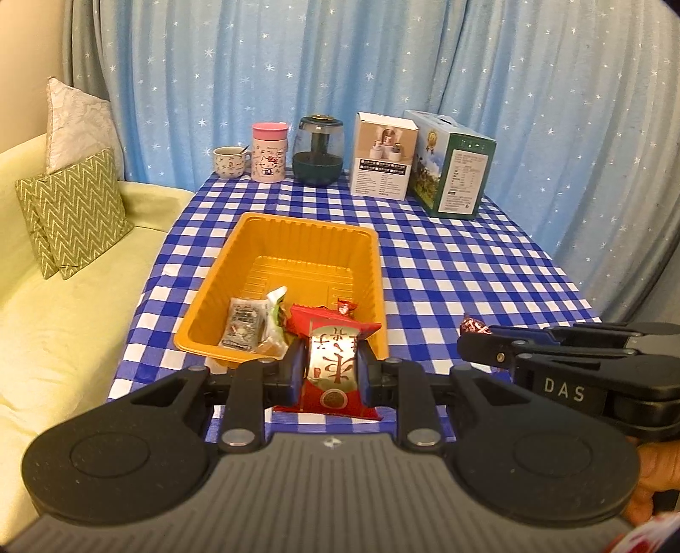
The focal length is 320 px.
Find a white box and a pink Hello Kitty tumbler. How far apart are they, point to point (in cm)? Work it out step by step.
White box: pixel (383, 155), depth ≈ 68.5 cm
Pink Hello Kitty tumbler: pixel (269, 158), depth ≈ 71.9 cm
Gap in the image plane ≈ 26.7 cm
Depth gap = 71.9 − 68.5 = 3.4 cm
Straight-line distance = √(gap in the image plane² + depth gap²) = √(26.7² + 3.4²) = 26.9 cm
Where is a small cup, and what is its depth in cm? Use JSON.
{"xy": [230, 162], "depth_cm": 71.9}
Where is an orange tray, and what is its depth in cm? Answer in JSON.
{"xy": [264, 243], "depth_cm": 49.9}
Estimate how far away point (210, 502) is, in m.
0.040
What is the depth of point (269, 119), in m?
0.963
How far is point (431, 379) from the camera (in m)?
0.093
